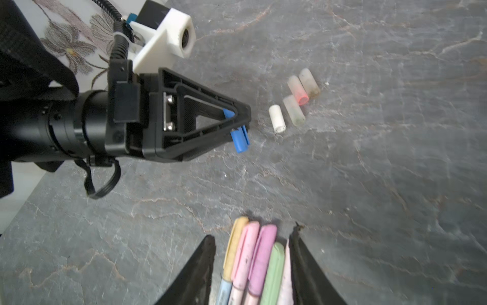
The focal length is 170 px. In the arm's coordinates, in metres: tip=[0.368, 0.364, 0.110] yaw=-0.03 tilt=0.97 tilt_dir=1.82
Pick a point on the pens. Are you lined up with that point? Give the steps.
Pens: pixel (260, 250)
Spot straight below the gripper: (282, 243)
Offset right in the picture ≈ -0.022 m
Offset up in the picture ≈ -0.006 m
Picture right, in the arm's axes = (cos(yaw), sin(yaw)) = (cos(-0.03), sin(-0.03)) = (1.000, -0.030)
Picture up, in the arm's axes = (-sin(yaw), cos(yaw)) = (0.030, 1.000)
Move = offset right × picture right + offset up × picture up = -0.022 × (1.000, -0.030) + (-0.006) × (0.030, 1.000) = (-0.022, -0.005) m
Target = tip + move = (0.368, 0.364) + (-0.022, -0.005) = (0.346, 0.359) m
Length of the move = √((-0.022)² + (-0.005)²) = 0.023 m
Lined up (within 0.02 m)? 0.023 ≥ 0.02, so no
